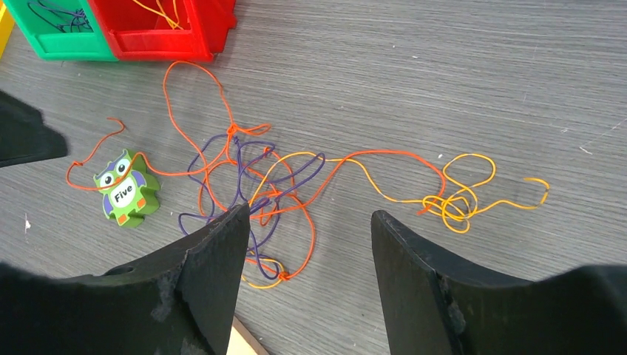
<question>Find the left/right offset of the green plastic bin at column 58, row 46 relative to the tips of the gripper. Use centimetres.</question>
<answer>Probably 28.9 centimetres to the left.</answer>
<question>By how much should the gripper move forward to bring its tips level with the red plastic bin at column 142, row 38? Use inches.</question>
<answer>8.8 inches in the pointing direction.</answer>
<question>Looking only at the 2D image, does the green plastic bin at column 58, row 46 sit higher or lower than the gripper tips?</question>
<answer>In the 2D image, the green plastic bin at column 58, row 46 appears higher than the gripper tips.</answer>
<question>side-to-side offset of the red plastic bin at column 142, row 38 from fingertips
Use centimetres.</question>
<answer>From here, 16.9 centimetres to the left.</answer>
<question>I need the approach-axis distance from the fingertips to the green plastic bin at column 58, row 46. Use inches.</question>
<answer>The green plastic bin at column 58, row 46 is 10.2 inches ahead.</answer>
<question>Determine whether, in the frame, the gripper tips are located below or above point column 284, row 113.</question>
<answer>In the frame, the gripper tips are below point column 284, row 113.</answer>
